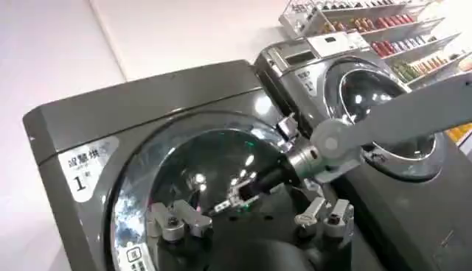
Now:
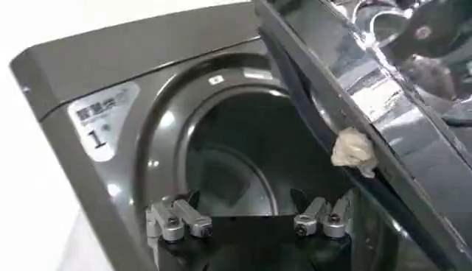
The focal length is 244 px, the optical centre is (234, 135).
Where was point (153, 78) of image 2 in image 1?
[131, 133]
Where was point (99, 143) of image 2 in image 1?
[80, 187]
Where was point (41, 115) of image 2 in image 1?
[40, 160]
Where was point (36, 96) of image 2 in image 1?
[38, 145]
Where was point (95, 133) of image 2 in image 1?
[79, 178]
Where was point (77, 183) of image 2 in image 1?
[58, 218]
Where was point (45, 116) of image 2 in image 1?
[43, 162]
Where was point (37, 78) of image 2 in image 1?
[42, 130]
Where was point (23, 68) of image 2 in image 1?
[32, 122]
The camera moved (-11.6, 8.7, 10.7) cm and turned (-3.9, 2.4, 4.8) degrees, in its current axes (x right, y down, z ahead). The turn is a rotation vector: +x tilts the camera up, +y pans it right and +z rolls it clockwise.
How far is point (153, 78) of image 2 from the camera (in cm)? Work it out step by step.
In image 1: (131, 133)
Lens distortion: small
Without the rotation = (131, 133) rotated by (3.9, -2.4, -4.8) degrees = (118, 125)
Shift in y = 125 - 78 = 47 px
Pixels from centre = 125 - 135 = -10 px
Depth = (focal length * move down - pixels from centre * move ahead) / shift = (244 * 8.7 - (-10) * 10.7) / 47 = (2122.8 - (-107)) / 47 = 2229.8 / 47 = 47.4 cm
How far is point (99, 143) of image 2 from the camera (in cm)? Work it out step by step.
In image 1: (80, 187)
Lens distortion: small
Without the rotation = (80, 187) rotated by (3.9, -2.4, -4.8) degrees = (72, 184)
Shift in y = 184 - 143 = 41 px
Pixels from centre = 184 - 135 = 49 px
Depth = (focal length * move down - pixels from centre * move ahead) / shift = (244 * 8.7 - 49 * 10.7) / 41 = (2122.8 - 524.3) / 41 = 1598.5 / 41 = 39.0 cm
